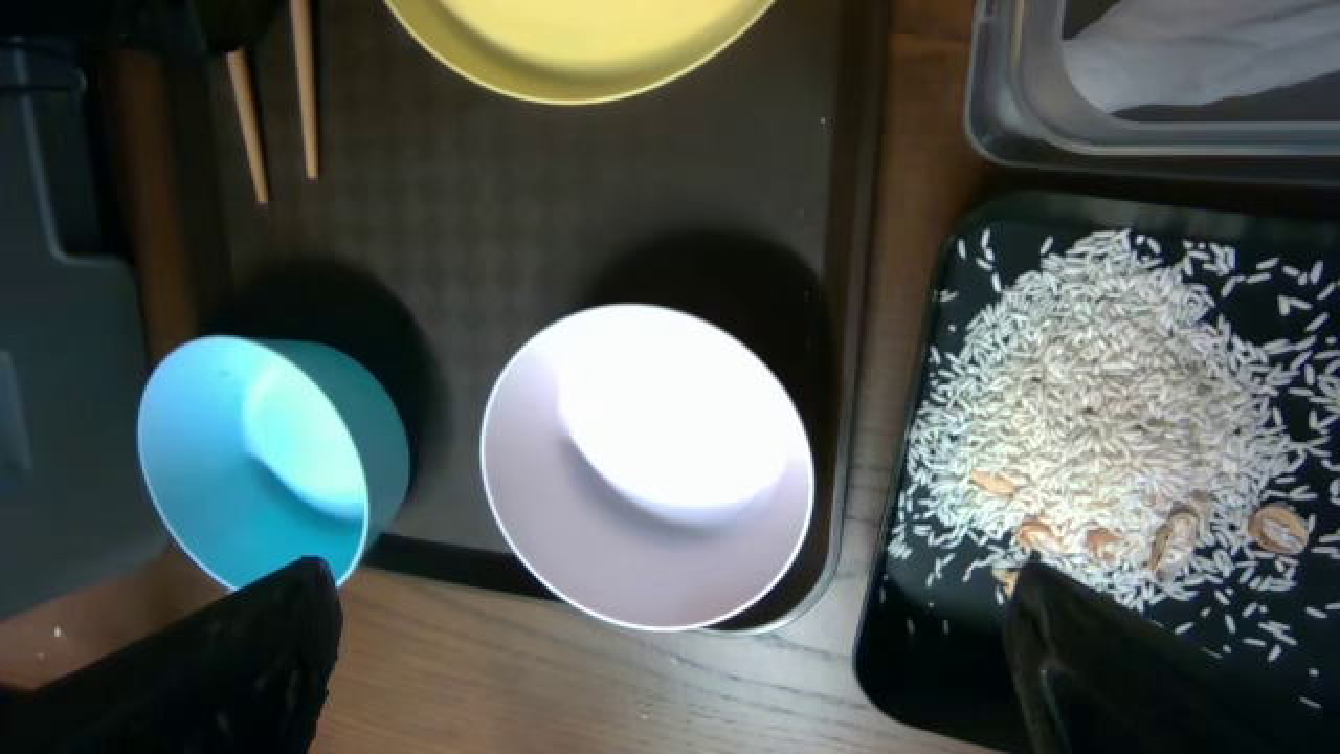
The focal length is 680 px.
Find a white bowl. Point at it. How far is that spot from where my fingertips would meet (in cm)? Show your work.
Where the fingertips would meet: pixel (662, 623), depth ≈ 9.5 cm
White bowl: pixel (643, 442), depth ≈ 27.7 cm
Ahead = object depth - fingertip depth = 27.7 - 9.5 = 18.2 cm
Right of the fingertips ≈ -0.8 cm
Down from the fingertips ≈ -0.7 cm
Straight-line distance = sqrt(ahead^2 + right^2 + down^2) = sqrt(18.2^2 + (-0.8)^2 + (-0.7)^2) = 18.2 cm
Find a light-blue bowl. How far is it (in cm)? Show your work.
Pixel: (273, 430)
Opposite edges: (141, 461), (409, 461)
Apparent size = 409 - 141 = 268 px
Real size ≈ 11.9 cm
Distance = focal length * real size / apparent size = 680 * 11.9 / 268 = 30.2 cm
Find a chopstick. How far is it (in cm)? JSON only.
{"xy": [239, 74], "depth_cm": 29.1}
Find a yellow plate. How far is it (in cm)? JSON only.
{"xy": [551, 51], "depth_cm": 25.5}
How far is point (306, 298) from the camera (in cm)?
31.2
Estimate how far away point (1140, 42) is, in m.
0.19
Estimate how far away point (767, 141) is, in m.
0.24
